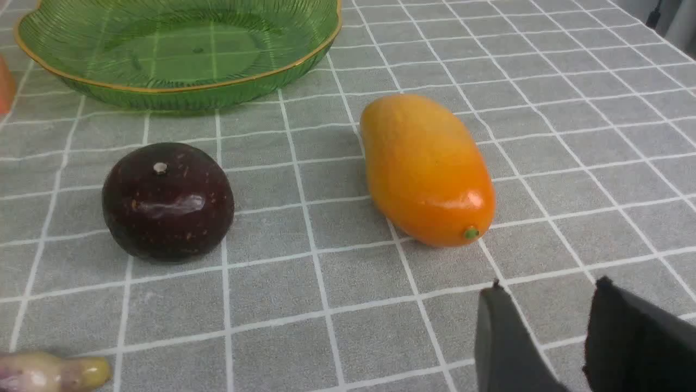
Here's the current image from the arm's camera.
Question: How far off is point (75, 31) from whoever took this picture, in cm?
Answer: around 40.4cm

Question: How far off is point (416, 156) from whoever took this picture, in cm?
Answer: around 25.7cm

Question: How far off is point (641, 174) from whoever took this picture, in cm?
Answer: around 32.8cm

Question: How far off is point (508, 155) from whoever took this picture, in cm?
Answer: around 33.8cm

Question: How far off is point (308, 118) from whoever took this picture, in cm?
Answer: around 36.1cm

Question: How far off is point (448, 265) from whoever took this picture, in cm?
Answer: around 26.6cm

